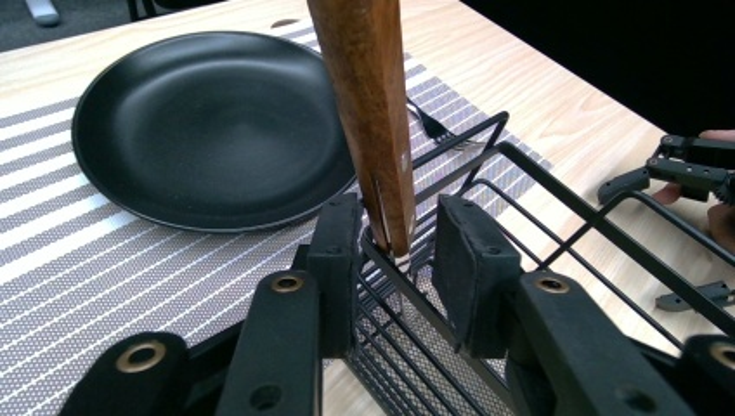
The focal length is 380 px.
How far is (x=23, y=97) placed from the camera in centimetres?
28.8

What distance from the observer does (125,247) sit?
0.23m

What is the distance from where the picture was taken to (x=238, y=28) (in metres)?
0.39

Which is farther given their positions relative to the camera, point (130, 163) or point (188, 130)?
point (188, 130)

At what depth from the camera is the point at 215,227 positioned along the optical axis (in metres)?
0.23

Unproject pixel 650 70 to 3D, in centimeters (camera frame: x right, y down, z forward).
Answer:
(40.3, -19.7, 53.0)

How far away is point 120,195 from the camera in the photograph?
22.9cm

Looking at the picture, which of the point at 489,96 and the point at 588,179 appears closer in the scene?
the point at 588,179

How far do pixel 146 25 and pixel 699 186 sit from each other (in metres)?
0.50

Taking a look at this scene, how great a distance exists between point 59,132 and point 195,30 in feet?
0.55

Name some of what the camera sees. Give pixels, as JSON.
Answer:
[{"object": "wooden utensil handle", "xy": [368, 111]}]

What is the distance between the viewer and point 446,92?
38.1cm

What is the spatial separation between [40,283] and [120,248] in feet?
0.14

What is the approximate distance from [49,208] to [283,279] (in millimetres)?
253

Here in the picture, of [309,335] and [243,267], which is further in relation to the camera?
[243,267]

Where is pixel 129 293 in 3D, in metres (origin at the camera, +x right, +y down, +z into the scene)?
(-0.139, 0.050, 0.218)

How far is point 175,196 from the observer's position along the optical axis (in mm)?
249

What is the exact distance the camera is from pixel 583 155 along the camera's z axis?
0.36 metres
